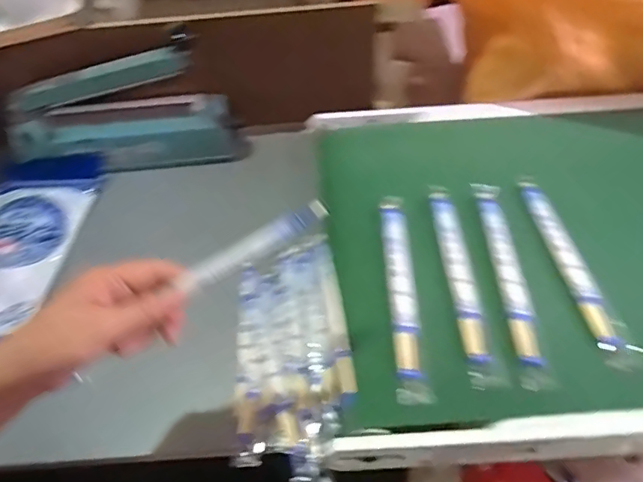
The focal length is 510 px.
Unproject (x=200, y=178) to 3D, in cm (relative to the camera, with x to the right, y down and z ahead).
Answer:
(-18.0, -9.3, 76.1)

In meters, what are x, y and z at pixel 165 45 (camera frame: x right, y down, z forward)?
(-0.205, -0.258, 0.675)

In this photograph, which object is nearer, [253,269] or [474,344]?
[474,344]

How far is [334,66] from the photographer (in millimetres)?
724

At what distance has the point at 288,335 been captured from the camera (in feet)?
1.718

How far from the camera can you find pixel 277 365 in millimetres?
507

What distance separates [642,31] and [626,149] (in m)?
0.133

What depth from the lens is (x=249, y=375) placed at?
52.2 cm

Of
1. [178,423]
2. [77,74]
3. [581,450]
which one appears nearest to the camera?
[581,450]

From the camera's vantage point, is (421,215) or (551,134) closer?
(421,215)

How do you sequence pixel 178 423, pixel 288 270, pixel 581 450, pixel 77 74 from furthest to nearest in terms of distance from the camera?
1. pixel 77 74
2. pixel 288 270
3. pixel 178 423
4. pixel 581 450

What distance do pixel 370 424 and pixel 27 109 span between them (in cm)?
62.9

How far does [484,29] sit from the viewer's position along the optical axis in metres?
0.624

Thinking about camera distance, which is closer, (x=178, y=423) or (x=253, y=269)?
(x=178, y=423)

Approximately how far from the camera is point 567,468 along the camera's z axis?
2.850 ft

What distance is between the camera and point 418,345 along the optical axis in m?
0.436

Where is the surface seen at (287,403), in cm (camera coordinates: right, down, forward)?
(-3.2, 15.5, 48.8)

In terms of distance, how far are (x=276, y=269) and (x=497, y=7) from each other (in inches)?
15.19

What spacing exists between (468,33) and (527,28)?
0.122 m

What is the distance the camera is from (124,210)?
0.774m

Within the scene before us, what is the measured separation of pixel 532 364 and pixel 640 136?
366 millimetres

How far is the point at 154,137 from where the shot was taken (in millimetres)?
736

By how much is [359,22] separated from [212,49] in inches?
7.80
